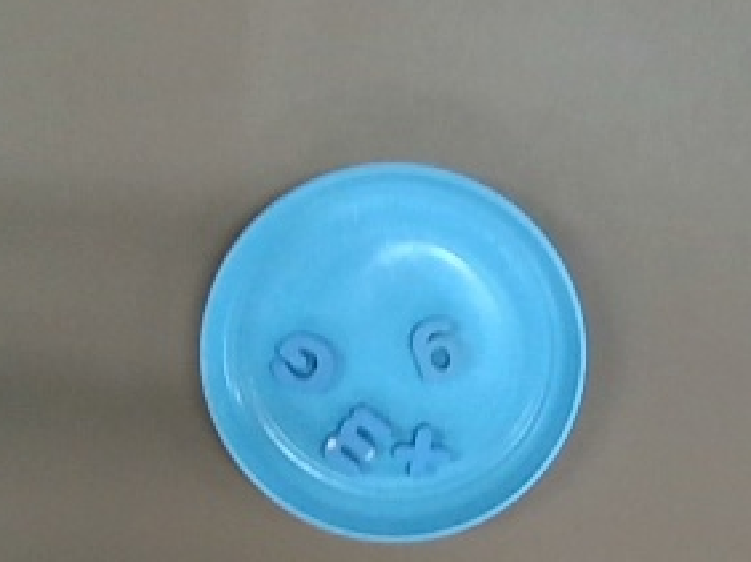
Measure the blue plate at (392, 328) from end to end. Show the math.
Real span ≈ 19.6 cm
Edge pixels: (201, 351), (584, 351)
Span in the image = 584 − 201 = 383 px
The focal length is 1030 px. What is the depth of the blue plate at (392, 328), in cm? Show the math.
Distance from the camera = focal length × real span ÷ span in the image = 1030 × 19.6 ÷ 383 = 52.7 cm
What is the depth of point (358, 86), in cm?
52.0
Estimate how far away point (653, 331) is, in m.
0.554
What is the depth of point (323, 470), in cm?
55.5
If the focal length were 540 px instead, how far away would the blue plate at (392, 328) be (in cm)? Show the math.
Distance from the camera = focal length × real span ÷ span in the image = 540 × 19.6 ÷ 383 = 27.6 cm
